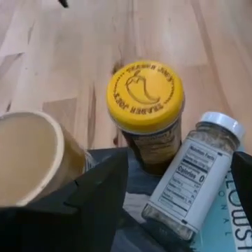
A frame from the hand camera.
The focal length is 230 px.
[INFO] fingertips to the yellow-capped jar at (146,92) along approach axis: 1.6 inches.
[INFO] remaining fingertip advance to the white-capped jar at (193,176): 2.1 inches.
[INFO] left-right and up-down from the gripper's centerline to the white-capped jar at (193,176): Right by 0.6 inches and down by 1.6 inches.
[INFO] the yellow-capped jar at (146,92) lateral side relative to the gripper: Left.
